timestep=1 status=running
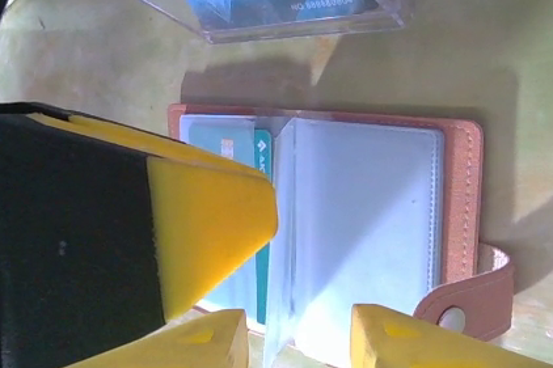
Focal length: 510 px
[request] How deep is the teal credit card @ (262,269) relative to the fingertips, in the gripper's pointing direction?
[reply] around 105 millimeters
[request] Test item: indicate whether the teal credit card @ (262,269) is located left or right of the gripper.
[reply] left
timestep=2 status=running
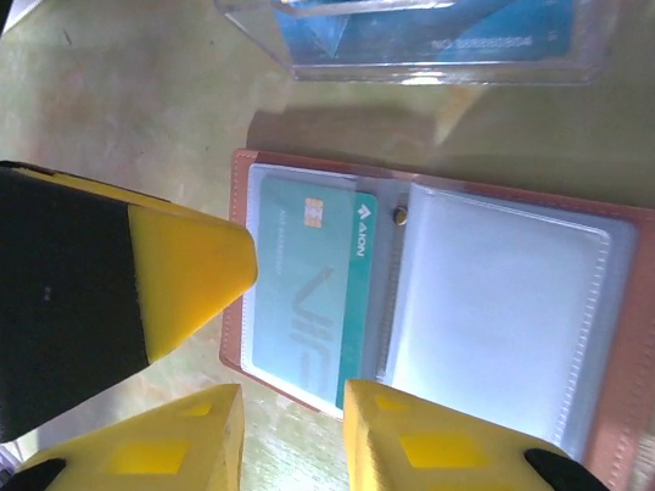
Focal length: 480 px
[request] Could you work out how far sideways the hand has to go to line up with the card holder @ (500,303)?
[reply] right 63 millimeters
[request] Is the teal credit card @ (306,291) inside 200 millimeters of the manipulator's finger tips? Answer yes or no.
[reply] yes
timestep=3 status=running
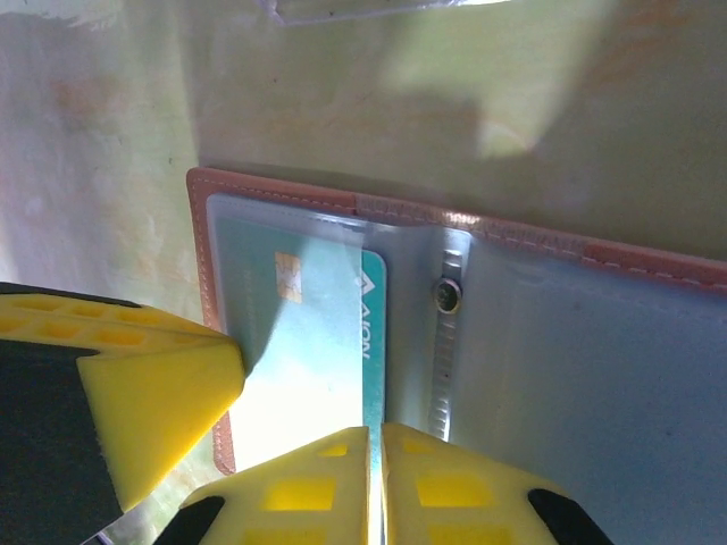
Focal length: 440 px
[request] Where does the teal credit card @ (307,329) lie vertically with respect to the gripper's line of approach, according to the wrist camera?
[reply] up 15 millimeters
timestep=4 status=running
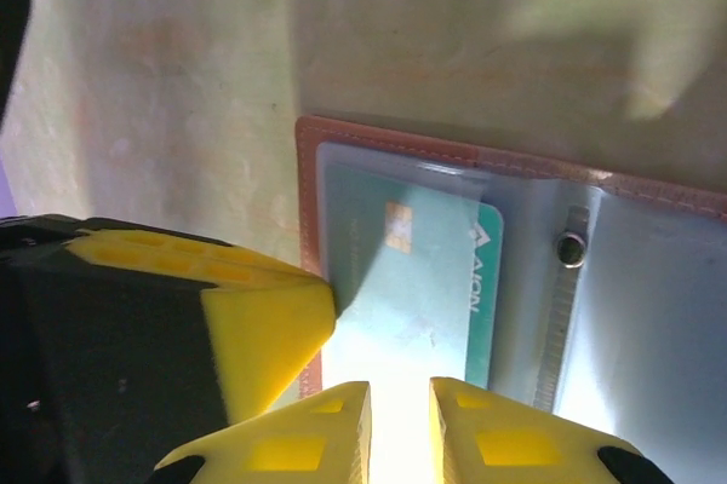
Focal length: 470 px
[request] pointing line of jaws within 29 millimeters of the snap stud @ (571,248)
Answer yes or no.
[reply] no
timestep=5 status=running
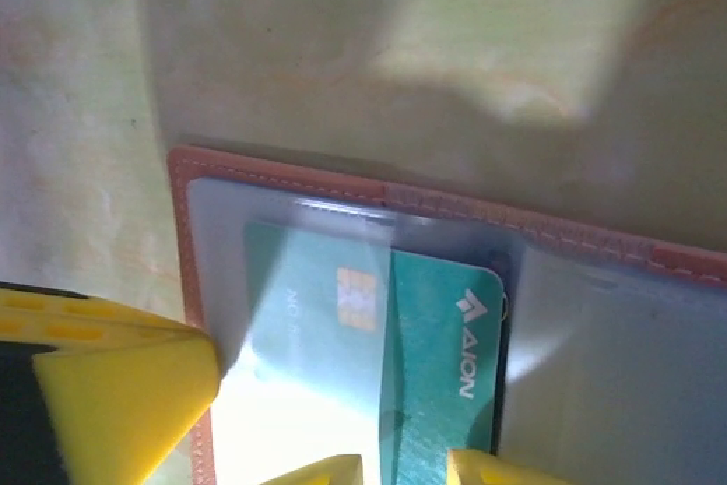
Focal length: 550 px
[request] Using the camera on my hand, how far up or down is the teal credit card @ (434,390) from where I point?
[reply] up 11 millimeters
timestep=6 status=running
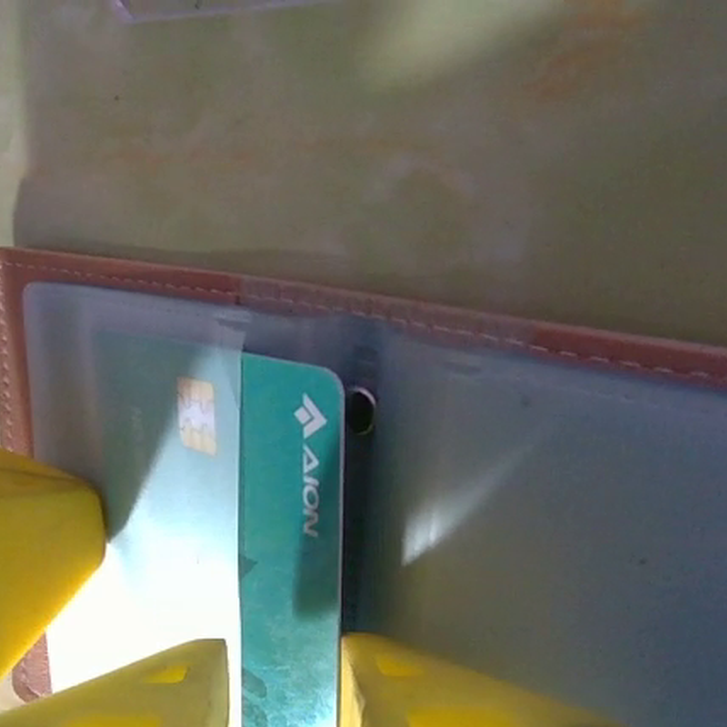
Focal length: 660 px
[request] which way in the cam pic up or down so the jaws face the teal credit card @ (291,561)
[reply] up
